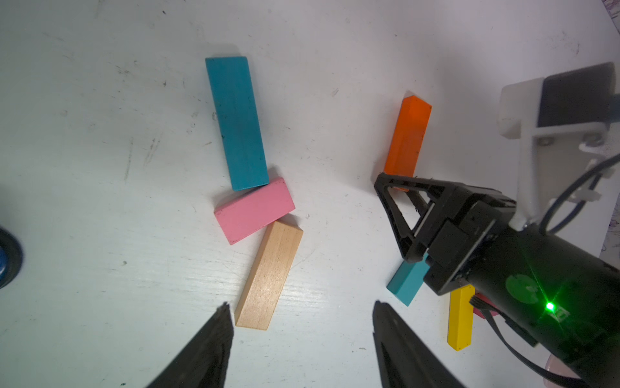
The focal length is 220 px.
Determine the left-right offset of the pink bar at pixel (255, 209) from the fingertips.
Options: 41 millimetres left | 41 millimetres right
41 millimetres left

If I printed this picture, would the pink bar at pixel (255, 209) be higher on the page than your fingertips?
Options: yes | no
yes

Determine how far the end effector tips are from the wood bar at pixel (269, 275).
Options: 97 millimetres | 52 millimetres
97 millimetres

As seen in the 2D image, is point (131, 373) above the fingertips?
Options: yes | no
no

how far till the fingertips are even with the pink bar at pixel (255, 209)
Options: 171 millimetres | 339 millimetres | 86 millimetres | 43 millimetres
86 millimetres

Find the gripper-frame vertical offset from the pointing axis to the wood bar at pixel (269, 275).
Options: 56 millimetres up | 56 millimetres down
56 millimetres down

